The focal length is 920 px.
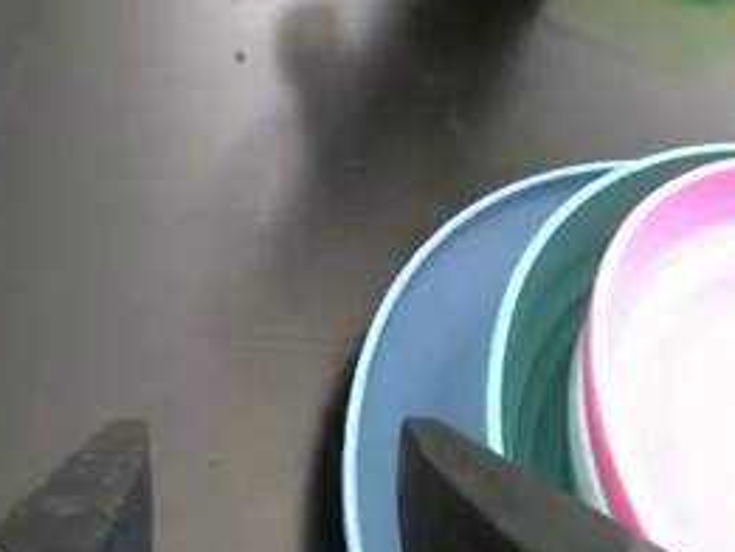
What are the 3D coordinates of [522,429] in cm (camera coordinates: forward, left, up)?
(23.1, -3.6, -3.8)

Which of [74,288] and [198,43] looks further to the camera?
[198,43]

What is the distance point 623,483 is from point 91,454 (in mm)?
145

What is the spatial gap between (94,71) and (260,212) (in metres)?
0.079

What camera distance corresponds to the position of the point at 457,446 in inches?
3.93

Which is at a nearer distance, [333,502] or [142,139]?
[333,502]

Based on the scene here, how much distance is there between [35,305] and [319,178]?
0.105 metres

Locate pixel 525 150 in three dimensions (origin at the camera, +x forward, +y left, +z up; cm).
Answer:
(34.2, -5.3, 4.4)

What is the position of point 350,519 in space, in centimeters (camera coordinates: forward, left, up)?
(21.6, 0.4, -5.8)

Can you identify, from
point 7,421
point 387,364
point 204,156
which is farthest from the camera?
point 204,156

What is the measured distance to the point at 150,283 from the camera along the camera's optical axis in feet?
0.839

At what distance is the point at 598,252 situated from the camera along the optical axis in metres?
0.269

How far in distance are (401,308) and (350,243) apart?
3.5cm

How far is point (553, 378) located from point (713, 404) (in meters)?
0.053

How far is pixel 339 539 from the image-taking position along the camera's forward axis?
225 millimetres

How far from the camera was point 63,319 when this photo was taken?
0.785ft

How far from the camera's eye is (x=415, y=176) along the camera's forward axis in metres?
0.317

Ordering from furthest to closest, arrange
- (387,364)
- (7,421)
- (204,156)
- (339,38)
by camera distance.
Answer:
1. (339,38)
2. (204,156)
3. (387,364)
4. (7,421)

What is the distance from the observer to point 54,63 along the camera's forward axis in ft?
0.988

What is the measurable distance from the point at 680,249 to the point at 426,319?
69 millimetres

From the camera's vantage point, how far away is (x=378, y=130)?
0.326 meters

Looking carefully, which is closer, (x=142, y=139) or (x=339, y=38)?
(x=142, y=139)

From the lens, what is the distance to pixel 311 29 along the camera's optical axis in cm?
35.2
